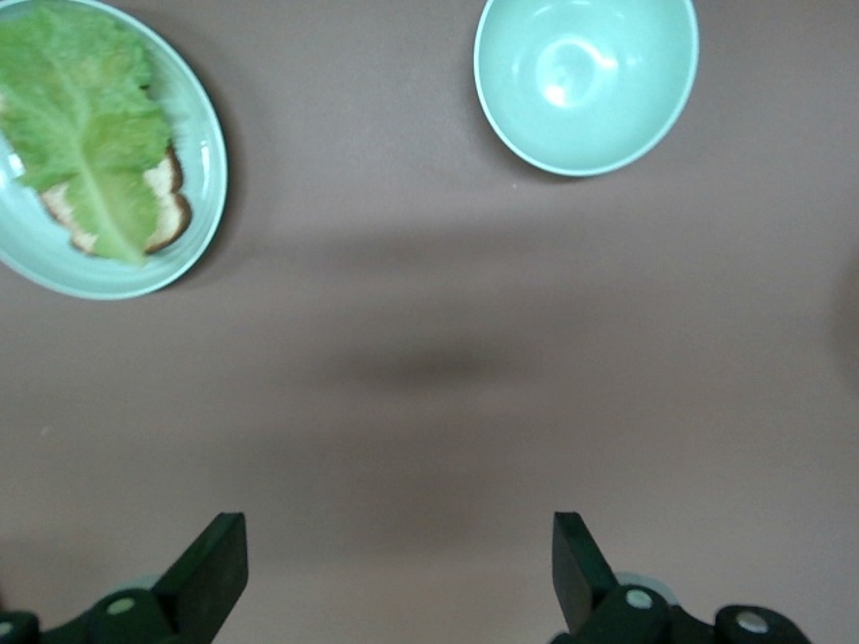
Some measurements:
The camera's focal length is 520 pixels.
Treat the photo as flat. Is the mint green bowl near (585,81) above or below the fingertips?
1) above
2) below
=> 1
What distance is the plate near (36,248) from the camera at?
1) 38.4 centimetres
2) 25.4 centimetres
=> 1
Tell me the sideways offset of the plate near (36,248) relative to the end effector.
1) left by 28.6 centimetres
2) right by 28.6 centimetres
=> 1
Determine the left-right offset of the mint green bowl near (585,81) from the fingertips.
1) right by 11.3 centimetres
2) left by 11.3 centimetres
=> 1
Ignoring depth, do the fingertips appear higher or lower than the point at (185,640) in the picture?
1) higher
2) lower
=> 1
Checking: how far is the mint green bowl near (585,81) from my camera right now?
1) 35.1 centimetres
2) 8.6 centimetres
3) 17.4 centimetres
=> 1
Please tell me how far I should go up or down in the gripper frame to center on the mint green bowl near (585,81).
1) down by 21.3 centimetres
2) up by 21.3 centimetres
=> 2
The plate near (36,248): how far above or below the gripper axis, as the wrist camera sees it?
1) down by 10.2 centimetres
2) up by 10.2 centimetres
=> 2
